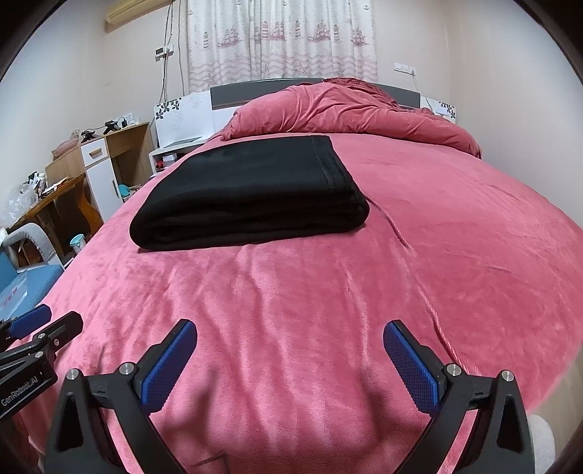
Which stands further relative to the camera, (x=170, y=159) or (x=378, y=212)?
(x=170, y=159)

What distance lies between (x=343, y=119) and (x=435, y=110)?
1600 mm

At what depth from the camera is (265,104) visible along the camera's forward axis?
3.598ft

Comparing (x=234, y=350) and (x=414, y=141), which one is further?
(x=414, y=141)

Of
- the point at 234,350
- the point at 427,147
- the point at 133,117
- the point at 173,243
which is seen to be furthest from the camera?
the point at 133,117

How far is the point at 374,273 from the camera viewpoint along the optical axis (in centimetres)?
21.9

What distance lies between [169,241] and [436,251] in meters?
0.361

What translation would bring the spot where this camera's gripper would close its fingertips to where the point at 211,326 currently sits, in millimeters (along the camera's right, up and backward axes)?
(-66, -23, -39)

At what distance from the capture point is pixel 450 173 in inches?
23.38

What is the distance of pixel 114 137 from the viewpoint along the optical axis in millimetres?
1250

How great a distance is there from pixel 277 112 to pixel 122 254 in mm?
1181

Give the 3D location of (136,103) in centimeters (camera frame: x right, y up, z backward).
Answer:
(-155.4, 151.4, -146.9)

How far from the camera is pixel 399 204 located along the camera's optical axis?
0.384 meters

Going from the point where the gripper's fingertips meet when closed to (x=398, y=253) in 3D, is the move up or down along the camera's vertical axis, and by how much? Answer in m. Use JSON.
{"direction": "up", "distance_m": 0.036}

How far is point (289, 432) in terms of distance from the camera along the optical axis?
0.102 m

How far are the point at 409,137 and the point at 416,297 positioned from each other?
1.370m

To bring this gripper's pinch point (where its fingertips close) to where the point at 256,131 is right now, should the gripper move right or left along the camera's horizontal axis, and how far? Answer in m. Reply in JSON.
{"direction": "left", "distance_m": 0.194}

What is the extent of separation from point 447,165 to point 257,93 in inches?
66.43

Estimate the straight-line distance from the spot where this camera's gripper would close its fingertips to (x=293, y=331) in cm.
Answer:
4.3

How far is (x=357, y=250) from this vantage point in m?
0.250

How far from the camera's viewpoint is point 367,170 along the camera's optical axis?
1.798 ft

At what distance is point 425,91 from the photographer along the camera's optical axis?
1.661 m

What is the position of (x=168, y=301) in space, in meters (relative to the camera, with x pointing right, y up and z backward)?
(-0.118, -0.046, -0.189)

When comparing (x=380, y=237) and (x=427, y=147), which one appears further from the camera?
(x=427, y=147)

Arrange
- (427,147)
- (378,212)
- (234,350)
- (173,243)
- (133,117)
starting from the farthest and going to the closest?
1. (133,117)
2. (427,147)
3. (378,212)
4. (173,243)
5. (234,350)

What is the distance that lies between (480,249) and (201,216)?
0.418 m

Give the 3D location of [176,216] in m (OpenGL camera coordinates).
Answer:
(-0.137, 0.045, -0.242)
